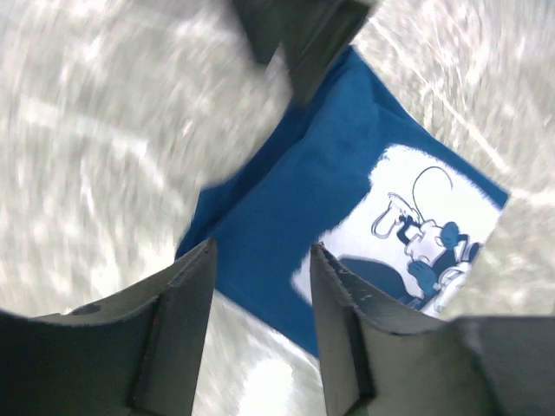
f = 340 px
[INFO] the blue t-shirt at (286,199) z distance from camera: 269 millimeters
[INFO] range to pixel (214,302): 282 millimeters
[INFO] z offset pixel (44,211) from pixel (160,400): 181 millimeters
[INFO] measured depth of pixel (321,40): 200 millimeters
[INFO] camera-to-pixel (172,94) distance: 290 millimeters
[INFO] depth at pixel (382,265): 273 millimeters
